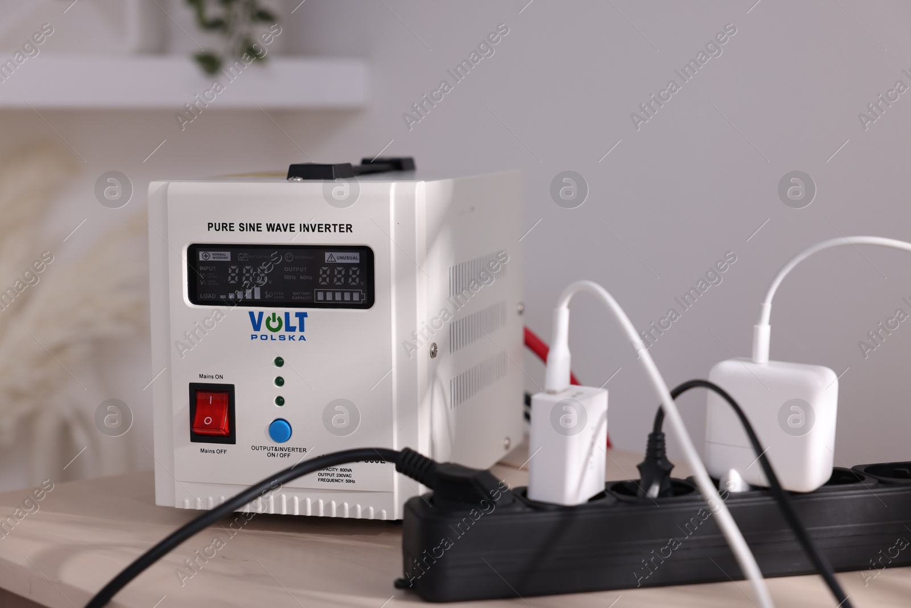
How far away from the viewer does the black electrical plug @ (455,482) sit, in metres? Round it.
Maybe 0.67 metres.
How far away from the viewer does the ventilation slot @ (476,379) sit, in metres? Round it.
Maybe 0.85 metres.
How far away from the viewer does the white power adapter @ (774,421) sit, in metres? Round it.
Maybe 0.71 metres.
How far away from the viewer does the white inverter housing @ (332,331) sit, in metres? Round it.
Maybe 0.75 metres.
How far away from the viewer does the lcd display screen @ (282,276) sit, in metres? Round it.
Maybe 0.75 metres.
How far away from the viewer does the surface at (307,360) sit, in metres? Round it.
Maybe 0.75 metres.
